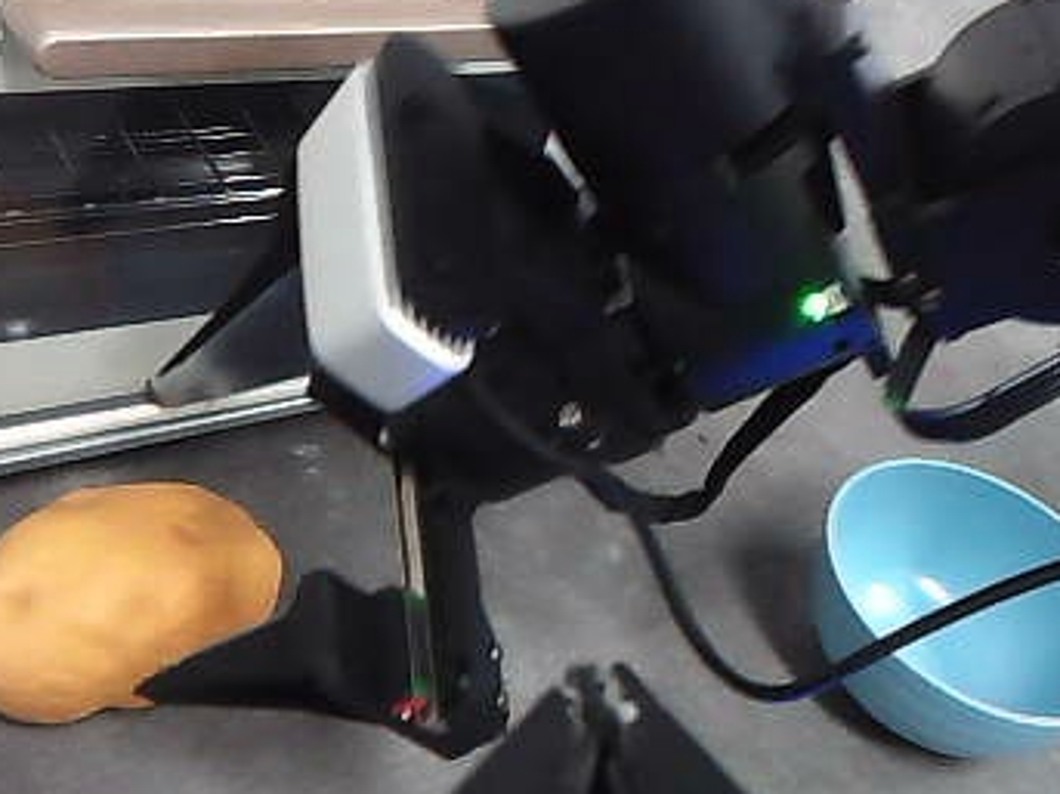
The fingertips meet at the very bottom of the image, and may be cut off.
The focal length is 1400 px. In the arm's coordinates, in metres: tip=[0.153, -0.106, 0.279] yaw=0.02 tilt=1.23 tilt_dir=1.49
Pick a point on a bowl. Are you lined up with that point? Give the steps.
Bowl: at (1002, 668)
Going straight down, the gripper lands: below the picture
Error right in the picture ≈ 0.229 m
Error up in the picture ≈ 0.266 m
Picture right, in the arm's axes = (cos(yaw), sin(yaw)) = (cos(0.02), sin(0.02)) = (1.000, 0.020)
Picture up, in the arm's axes = (-sin(yaw), cos(yaw)) = (-0.020, 1.000)
Move = error right × picture right + error up × picture up = 0.229 × (1.000, 0.020) + 0.266 × (-0.020, 1.000) = (0.224, 0.271) m
Goal = tip + move = (0.153, -0.106) + (0.224, 0.271) = (0.377, 0.165) m
Distance to move = √(0.224² + 0.271²) = 0.352 m
Lined up (within 0.02 m)? 0.352 ≥ 0.02, so no
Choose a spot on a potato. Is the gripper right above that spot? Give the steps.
Potato: at (115, 594)
Going straight down, the gripper lands: below the picture
Error right in the picture ≈ -0.078 m
Error up in the picture ≈ 0.193 m
Picture right, in the arm's axes = (cos(yaw), sin(yaw)) = (cos(0.02), sin(0.02)) = (1.000, 0.020)
Picture up, in the arm's axes = (-sin(yaw), cos(yaw)) = (-0.020, 1.000)
Move = error right × picture right + error up × picture up = -0.078 × (1.000, 0.020) + 0.193 × (-0.020, 1.000) = (-0.082, 0.191) m
Goal = tip + move = (0.153, -0.106) + (-0.082, 0.191) = (0.071, 0.085) m
Distance to move = √((-0.082)² + 0.191²) = 0.208 m
Lined up (within 0.02 m)? 0.208 ≥ 0.02, so no
